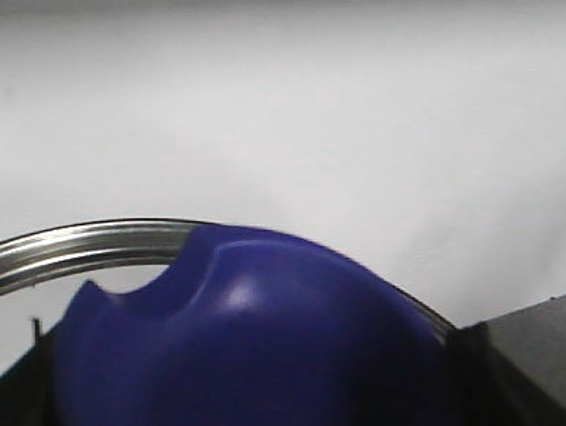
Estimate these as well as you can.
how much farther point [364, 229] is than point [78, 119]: 13.1 cm
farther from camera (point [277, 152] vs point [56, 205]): Point [277, 152]
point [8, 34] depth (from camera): 27.0 cm
